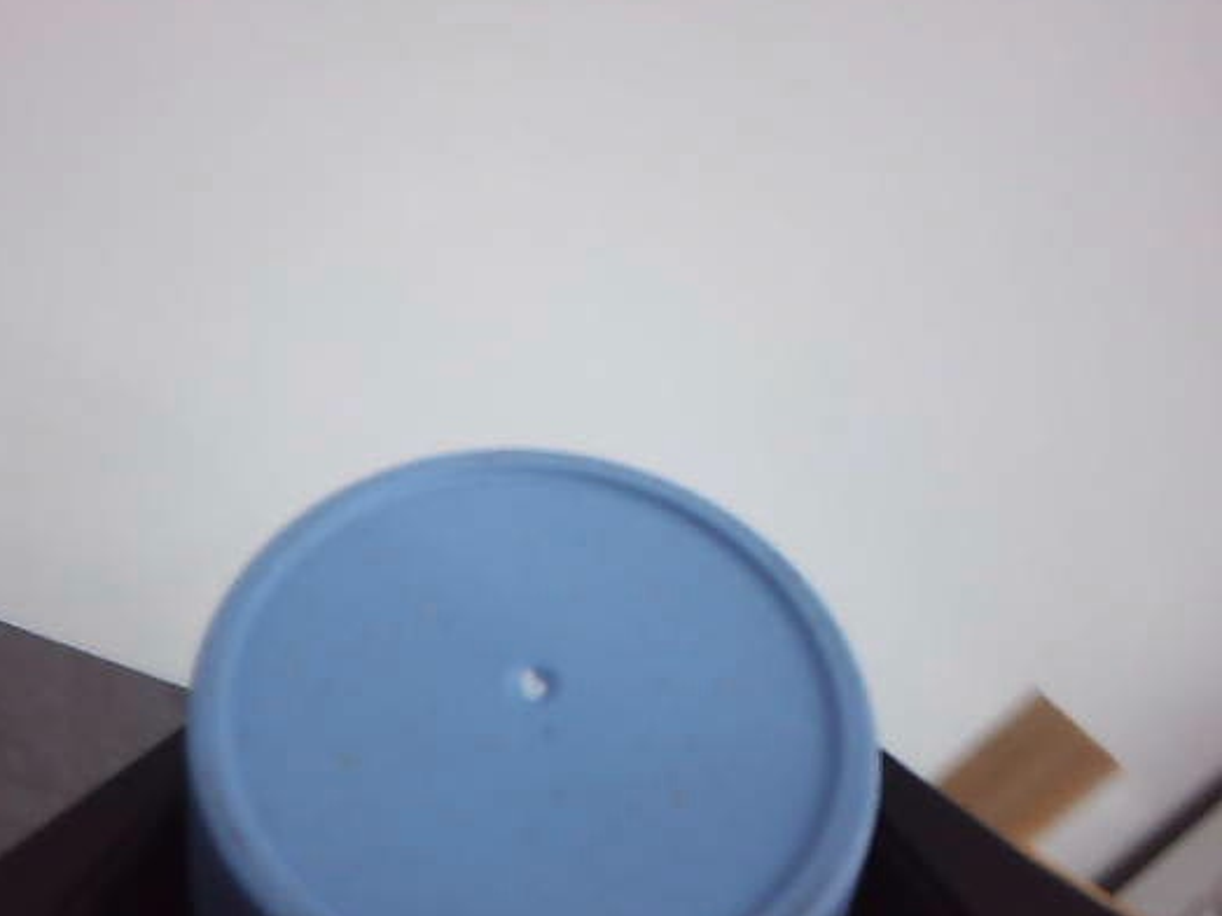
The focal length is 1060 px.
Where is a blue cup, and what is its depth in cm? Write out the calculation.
Location: (533, 758)
Endpoints: (190, 751), (875, 751)
Span in pixels = 875 − 190 = 685 px
True span ≈ 5.4 cm
Distance from the camera = focal length × true span ÷ span in pixels = 1060 × 5.4 ÷ 685 = 8.4 cm
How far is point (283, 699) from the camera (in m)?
0.084
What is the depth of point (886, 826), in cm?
9.7
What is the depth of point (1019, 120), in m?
0.640
